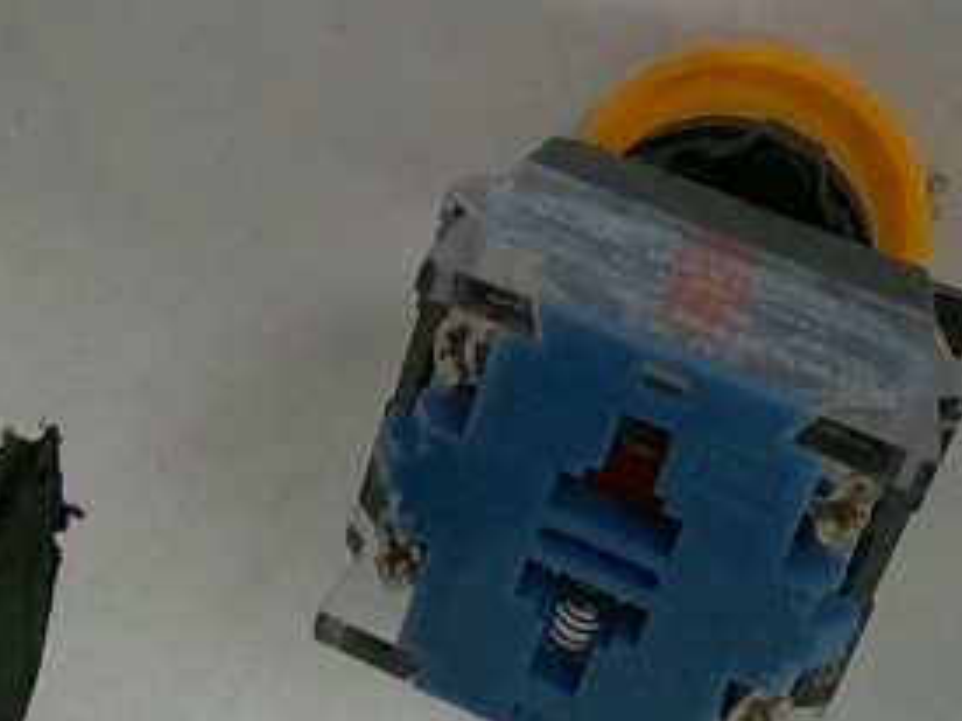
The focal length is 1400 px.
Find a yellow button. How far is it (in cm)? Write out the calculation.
Pixel: (659, 470)
Endpoints: (416, 282), (915, 512)
Size in pixels = sqrt((915 - 416)^2 + (512 - 282)^2) = 549 px
True size: about 3.5 cm
Depth = focal length * true size / size in pixels = 1400 * 3.5 / 549 = 8.9 cm
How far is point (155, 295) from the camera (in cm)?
18.4
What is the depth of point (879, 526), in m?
0.089
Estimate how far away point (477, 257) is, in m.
0.090
